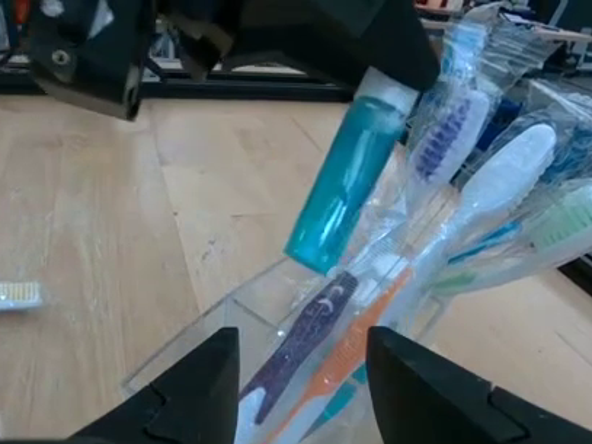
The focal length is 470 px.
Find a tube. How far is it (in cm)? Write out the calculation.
Location: (349, 173)
Edges: (303, 264), (384, 102)
Size in pixels = √((384 − 303)² + (264 − 102)²) = 181 px
Real size ≈ 7.1 cm
Depth = focal length × real size ÷ size in pixels = 470 × 7.1 ÷ 181 = 18.4 cm
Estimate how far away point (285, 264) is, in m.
0.352
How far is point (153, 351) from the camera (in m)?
0.268
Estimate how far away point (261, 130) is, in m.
0.575
